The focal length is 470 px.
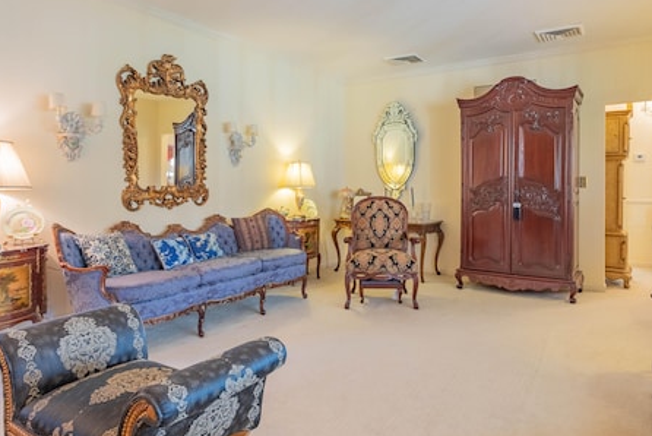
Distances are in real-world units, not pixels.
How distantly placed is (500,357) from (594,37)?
3.64 meters

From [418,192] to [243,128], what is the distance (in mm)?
2478

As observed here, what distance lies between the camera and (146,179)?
463cm

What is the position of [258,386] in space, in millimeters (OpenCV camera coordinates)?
(-242, 617, 1813)

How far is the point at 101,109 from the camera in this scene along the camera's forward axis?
415 cm

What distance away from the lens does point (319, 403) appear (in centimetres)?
277

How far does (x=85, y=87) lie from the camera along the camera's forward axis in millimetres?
4125

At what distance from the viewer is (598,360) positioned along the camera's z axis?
3.19 meters

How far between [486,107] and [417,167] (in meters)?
1.47

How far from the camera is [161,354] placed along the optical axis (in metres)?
3.68

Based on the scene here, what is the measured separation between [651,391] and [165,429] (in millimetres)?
2681

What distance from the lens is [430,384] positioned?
116 inches

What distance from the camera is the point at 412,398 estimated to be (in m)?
2.76

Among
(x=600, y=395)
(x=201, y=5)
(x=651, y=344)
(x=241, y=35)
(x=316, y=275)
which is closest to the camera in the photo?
(x=600, y=395)

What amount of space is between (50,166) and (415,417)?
334 cm

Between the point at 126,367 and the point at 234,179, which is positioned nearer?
the point at 126,367

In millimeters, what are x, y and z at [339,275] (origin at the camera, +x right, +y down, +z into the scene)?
(207, 763, 6410)

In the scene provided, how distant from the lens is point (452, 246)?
6.20 meters

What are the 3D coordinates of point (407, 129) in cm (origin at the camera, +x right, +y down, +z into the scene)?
(113, -122, 638)

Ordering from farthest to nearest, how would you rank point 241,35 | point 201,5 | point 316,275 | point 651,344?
1. point 316,275
2. point 241,35
3. point 201,5
4. point 651,344

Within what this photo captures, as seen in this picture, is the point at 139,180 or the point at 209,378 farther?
the point at 139,180

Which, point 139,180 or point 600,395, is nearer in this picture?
point 600,395

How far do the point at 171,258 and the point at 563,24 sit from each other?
4346 mm
